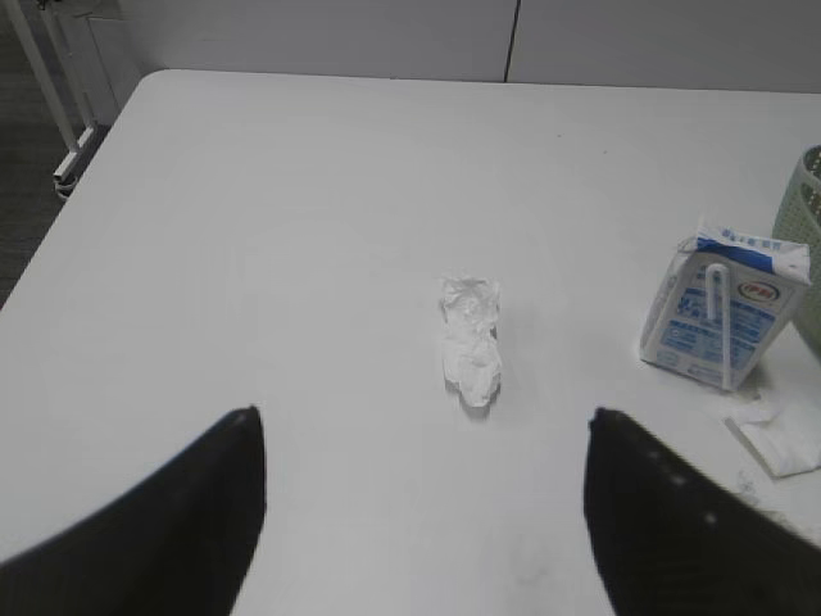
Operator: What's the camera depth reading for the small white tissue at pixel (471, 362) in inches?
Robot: 16.3 in
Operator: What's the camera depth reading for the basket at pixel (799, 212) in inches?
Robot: 17.7 in
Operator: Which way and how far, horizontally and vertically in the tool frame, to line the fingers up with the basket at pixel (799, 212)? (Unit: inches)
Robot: 10.5 in to the right; 1.3 in down
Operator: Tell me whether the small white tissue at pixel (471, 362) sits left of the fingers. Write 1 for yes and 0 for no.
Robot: 0
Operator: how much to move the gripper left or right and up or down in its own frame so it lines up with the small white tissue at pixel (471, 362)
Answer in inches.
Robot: 1.3 in to the right; 4.6 in down
